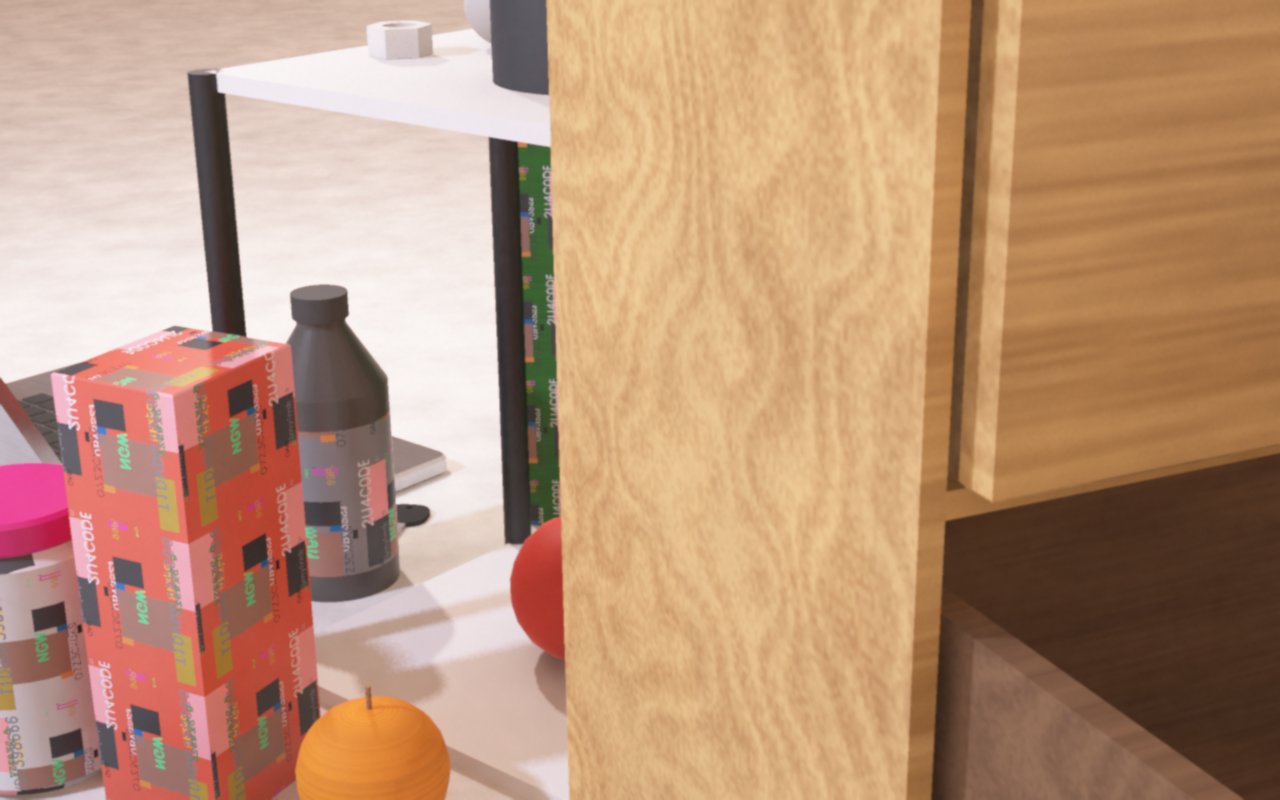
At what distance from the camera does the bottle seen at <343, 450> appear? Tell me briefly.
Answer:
The distance from the camera to the bottle seen at <343, 450> is 36.4 inches.
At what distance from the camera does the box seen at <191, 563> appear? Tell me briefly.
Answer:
The distance from the camera to the box seen at <191, 563> is 27.5 inches.
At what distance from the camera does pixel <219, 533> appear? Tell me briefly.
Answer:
The distance from the camera to pixel <219, 533> is 28.0 inches.
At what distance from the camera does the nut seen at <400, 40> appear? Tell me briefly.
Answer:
The distance from the camera to the nut seen at <400, 40> is 31.6 inches.
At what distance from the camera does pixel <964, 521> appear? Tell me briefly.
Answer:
The distance from the camera to pixel <964, 521> is 18.0 inches.
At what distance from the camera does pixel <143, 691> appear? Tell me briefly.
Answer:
The distance from the camera to pixel <143, 691> is 28.9 inches.
